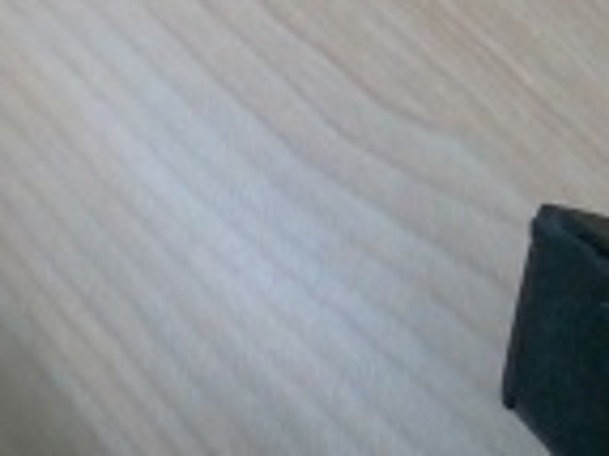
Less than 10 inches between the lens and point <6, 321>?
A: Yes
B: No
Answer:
A
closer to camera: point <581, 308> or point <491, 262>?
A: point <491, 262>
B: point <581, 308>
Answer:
B
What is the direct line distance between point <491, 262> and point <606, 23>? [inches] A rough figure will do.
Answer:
2 inches
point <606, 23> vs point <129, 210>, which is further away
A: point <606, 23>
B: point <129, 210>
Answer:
A
